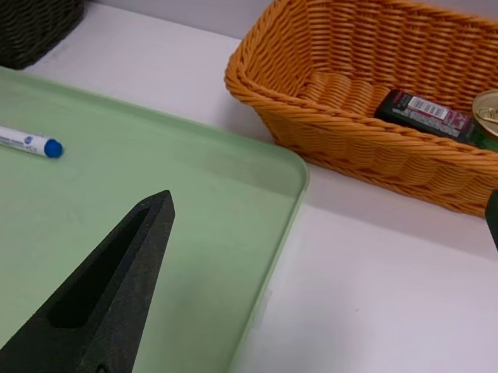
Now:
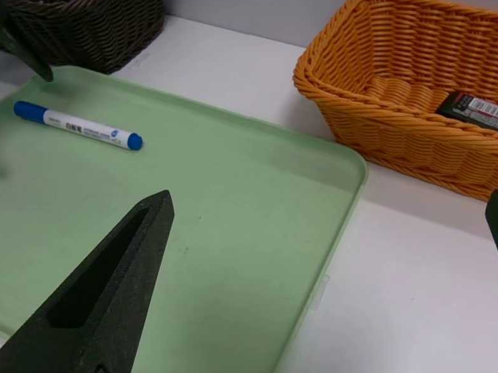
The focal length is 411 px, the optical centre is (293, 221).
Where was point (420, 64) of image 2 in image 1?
[359, 58]
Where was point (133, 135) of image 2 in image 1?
[51, 141]
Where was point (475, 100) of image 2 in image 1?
[414, 98]
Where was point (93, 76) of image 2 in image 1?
[1, 73]
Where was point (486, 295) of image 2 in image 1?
[429, 299]
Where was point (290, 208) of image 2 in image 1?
[229, 217]
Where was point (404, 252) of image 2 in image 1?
[348, 259]
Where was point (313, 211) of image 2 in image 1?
[253, 220]
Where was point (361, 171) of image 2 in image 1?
[303, 175]
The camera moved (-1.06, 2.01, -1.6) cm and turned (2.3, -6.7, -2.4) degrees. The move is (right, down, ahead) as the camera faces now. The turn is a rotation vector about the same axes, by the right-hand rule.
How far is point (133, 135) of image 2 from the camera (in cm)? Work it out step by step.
Same point in image 1: (51, 141)
Lens distortion: small
Corrected for the turn = (51, 141) rotated by (-2.3, 6.7, 2.4) degrees = (116, 154)
Shift in y = 154 - 135 = 19 px
Pixels from centre = 154 - 221 = -67 px
Depth = (focal length · move down - pixels from centre · move ahead) / shift = (411 · 2.01 - (-67) · (-1.6)) / 19 = (826.11 - 107.2) / 19 = 718.91 / 19 = 37.8 cm
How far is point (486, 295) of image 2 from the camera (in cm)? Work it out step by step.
Same point in image 1: (429, 299)
Lens distortion: small
Corrected for the turn = (429, 299) rotated by (-2.3, 6.7, 2.4) degrees = (482, 327)
Shift in y = 327 - 295 = 32 px
Pixels from centre = 327 - 221 = 106 px
Depth = (focal length · move down - pixels from centre · move ahead) / shift = (411 · 2.01 - 106 · (-1.6)) / 32 = (826.11 - (-169.6)) / 32 = 995.71 / 32 = 31.1 cm
